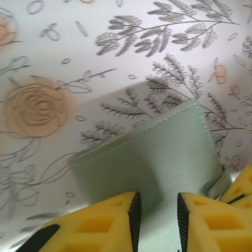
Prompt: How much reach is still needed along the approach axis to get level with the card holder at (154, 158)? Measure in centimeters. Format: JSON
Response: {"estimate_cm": 1.3}

